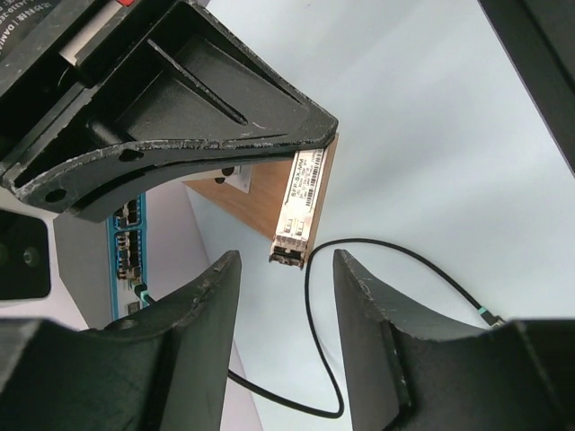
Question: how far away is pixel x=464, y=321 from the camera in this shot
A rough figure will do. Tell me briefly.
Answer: Maybe 43 cm.

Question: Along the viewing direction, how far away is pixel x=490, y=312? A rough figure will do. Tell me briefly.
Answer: About 41 cm.

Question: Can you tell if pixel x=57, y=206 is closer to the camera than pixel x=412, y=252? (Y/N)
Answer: Y

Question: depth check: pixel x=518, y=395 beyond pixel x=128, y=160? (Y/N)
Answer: N

